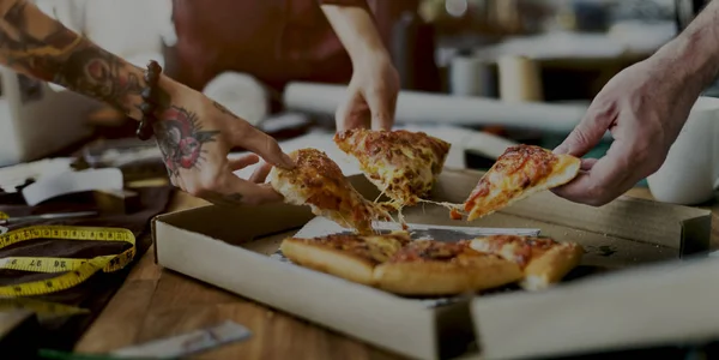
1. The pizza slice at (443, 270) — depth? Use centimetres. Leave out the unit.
93.6
